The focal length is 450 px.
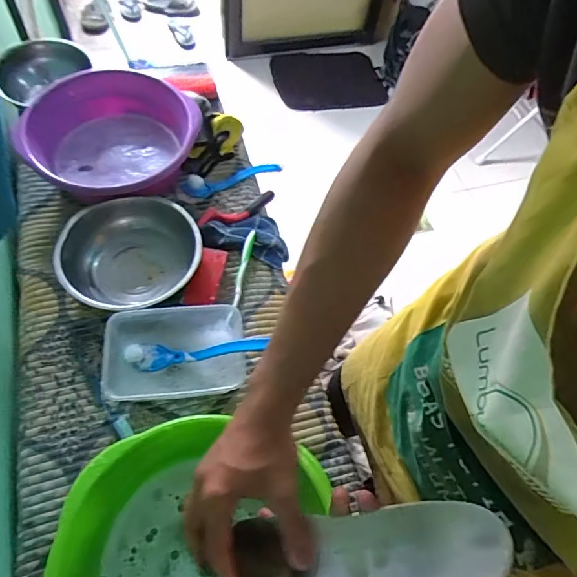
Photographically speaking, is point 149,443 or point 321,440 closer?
point 149,443

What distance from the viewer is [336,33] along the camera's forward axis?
7.666 feet

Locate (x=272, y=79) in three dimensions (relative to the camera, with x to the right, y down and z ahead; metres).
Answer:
(-0.082, -1.050, 2.233)

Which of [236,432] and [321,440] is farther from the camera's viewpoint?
[321,440]

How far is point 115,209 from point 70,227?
7.0 centimetres

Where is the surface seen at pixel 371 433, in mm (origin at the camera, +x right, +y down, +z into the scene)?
(114, 201, 629)

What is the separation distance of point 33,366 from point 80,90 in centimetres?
48.3

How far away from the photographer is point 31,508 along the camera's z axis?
0.531m

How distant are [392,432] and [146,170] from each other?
57.5 centimetres

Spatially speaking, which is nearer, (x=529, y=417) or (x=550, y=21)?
(x=550, y=21)

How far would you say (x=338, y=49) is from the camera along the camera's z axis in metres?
2.336

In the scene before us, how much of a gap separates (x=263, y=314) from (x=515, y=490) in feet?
1.389

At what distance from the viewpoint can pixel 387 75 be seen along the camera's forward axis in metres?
2.220

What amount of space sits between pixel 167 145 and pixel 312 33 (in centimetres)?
185.6

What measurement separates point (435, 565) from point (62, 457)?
1.474 ft

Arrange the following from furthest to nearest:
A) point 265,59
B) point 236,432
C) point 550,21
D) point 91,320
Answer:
1. point 265,59
2. point 91,320
3. point 236,432
4. point 550,21

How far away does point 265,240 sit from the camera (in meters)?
0.759

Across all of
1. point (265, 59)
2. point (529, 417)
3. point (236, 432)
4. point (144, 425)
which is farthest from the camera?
point (265, 59)

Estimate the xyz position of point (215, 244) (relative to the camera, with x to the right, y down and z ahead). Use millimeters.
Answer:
(-118, -71, 722)

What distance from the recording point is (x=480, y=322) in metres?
0.307

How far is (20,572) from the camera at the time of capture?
51.1cm

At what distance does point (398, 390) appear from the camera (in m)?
0.521

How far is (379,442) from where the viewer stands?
0.598m
